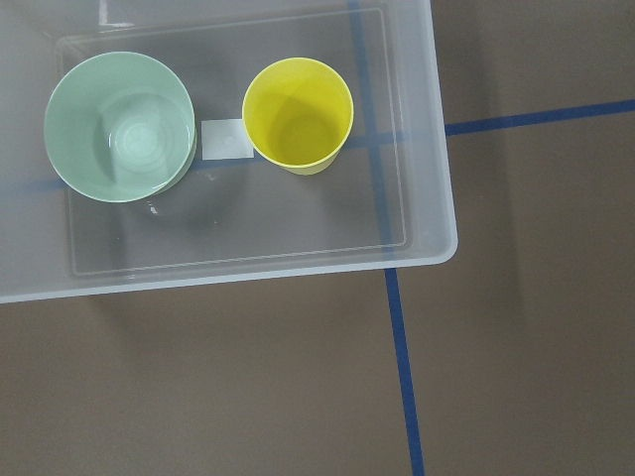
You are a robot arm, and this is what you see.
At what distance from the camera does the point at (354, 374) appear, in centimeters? 39.0 centimeters
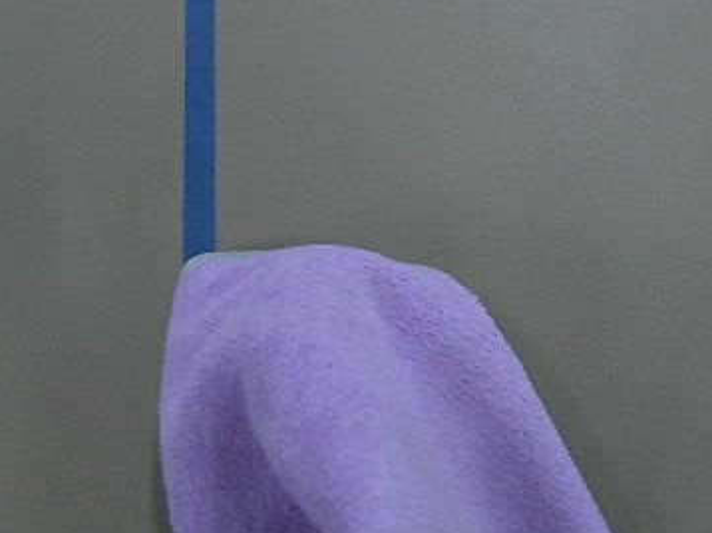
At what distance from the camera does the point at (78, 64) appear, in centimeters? 30.6 centimeters
